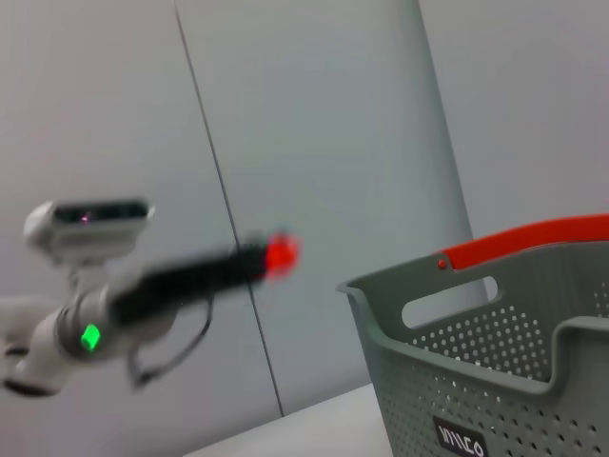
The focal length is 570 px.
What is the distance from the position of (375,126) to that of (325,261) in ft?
0.72

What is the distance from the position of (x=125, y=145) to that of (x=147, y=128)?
3.8 centimetres

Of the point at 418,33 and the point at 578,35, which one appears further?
the point at 418,33

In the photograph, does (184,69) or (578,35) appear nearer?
(578,35)

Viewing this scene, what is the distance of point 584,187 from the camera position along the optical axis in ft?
2.17

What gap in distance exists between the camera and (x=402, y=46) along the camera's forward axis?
2.900ft

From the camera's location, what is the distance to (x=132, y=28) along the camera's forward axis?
2.513 feet

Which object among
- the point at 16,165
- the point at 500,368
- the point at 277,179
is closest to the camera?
the point at 500,368

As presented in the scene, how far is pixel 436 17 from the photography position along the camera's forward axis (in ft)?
2.73

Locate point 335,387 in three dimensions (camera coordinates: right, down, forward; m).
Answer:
(0.035, 0.232, 0.856)

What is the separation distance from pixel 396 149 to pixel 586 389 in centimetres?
65.8

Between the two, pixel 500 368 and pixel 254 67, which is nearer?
pixel 500 368

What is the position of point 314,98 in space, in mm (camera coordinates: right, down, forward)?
(4, -193, 846)

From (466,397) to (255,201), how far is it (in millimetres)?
525

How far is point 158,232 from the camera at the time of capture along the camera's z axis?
0.78 metres

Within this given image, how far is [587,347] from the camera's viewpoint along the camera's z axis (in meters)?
0.25

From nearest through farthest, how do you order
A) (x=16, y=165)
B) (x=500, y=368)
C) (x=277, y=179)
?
1. (x=500, y=368)
2. (x=16, y=165)
3. (x=277, y=179)

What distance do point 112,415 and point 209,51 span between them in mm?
503

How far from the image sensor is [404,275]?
55.7cm

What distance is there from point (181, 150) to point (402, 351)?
0.50 metres

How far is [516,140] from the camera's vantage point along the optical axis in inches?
29.36

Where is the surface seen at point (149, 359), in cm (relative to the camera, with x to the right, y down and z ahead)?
(-21.6, 17.3, 77.5)

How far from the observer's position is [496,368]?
1.919 feet
